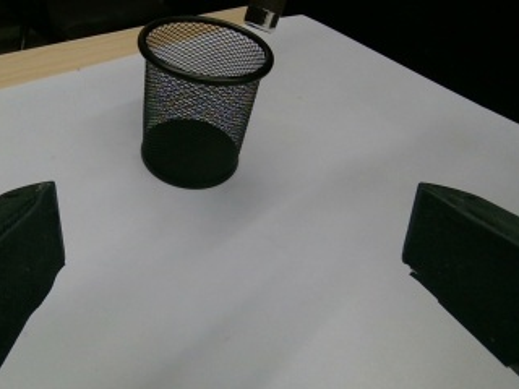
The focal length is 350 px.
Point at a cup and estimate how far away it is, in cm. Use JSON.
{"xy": [210, 59], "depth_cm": 28.0}
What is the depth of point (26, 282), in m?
0.074
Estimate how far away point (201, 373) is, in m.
0.190
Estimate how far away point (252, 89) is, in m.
0.230
